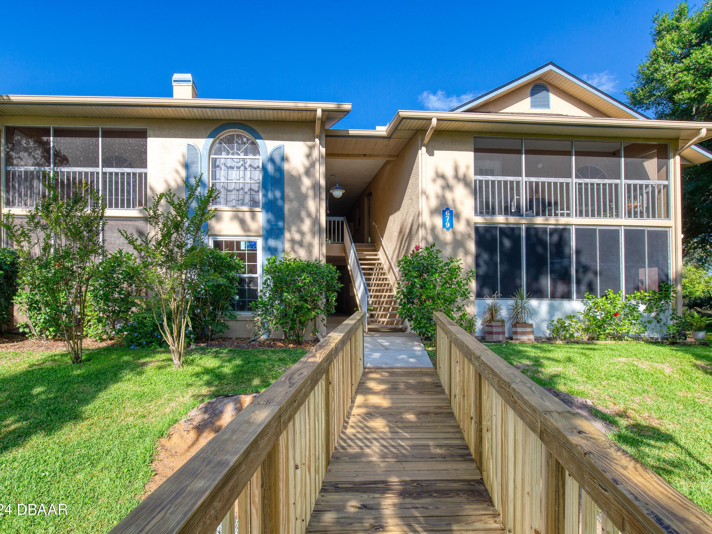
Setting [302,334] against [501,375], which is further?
[302,334]

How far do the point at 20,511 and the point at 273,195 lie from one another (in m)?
6.92

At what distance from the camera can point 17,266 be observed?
784 centimetres

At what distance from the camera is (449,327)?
13.0 feet

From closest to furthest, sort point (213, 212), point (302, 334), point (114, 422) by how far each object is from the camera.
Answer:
point (114, 422), point (213, 212), point (302, 334)

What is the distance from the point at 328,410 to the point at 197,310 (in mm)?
5669

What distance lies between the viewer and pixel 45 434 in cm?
399

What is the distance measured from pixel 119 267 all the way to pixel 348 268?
6.08 m

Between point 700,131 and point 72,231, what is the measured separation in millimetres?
13010

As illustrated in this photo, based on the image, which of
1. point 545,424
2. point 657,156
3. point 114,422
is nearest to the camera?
point 545,424

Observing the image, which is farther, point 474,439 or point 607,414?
point 607,414

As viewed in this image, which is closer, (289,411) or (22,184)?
(289,411)

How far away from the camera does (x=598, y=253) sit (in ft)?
30.0

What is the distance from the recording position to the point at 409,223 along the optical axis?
9.60 metres

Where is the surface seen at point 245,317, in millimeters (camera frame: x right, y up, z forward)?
(-2496, -1140, 8691)

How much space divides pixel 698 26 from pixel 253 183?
16.6 meters

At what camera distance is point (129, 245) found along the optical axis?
355 inches

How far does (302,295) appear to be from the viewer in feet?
24.8

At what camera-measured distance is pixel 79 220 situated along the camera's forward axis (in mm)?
5958

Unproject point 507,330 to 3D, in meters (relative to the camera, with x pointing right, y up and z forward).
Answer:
(3.60, -1.50, 8.80)

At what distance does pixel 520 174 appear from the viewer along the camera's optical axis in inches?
374

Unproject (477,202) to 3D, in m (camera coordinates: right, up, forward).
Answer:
(2.97, 1.59, 9.14)

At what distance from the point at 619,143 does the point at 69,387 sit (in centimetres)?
1231
